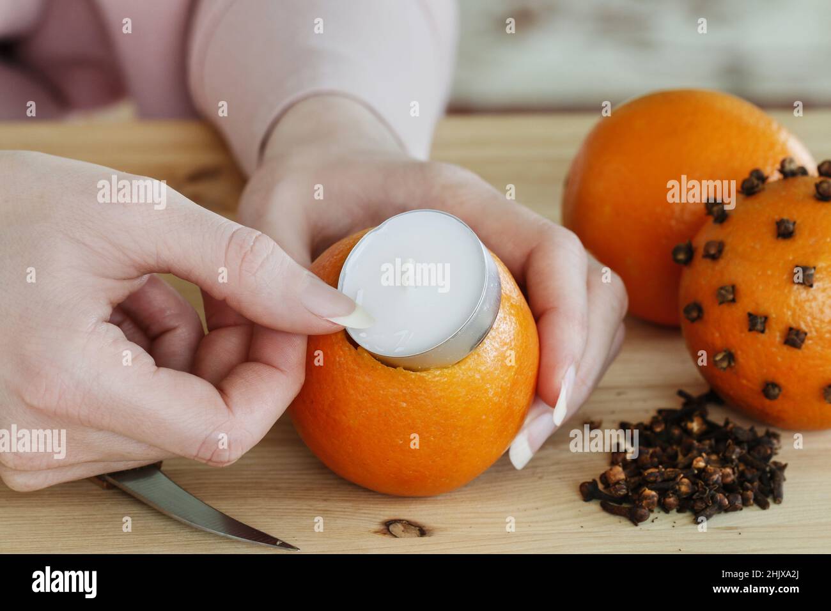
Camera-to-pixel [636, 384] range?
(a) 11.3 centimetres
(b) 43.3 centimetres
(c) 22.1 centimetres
(b) 43.3 centimetres
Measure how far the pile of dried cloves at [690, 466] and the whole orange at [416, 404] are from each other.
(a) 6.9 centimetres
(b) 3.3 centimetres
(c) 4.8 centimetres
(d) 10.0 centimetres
(d) 10.0 centimetres
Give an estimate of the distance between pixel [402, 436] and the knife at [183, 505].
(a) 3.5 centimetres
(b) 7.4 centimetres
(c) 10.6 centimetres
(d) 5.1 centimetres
(b) 7.4 centimetres
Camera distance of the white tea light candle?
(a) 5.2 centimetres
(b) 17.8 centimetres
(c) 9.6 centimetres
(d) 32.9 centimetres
(d) 32.9 centimetres
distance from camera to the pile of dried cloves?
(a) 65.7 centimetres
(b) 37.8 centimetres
(b) 37.8 centimetres
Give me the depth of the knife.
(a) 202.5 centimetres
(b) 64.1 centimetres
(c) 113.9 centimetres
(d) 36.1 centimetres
(d) 36.1 centimetres
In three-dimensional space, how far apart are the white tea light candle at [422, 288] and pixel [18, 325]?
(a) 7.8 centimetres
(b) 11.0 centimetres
(b) 11.0 centimetres
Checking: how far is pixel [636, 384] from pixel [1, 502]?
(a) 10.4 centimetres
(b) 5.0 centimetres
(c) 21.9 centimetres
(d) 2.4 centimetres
(c) 21.9 centimetres
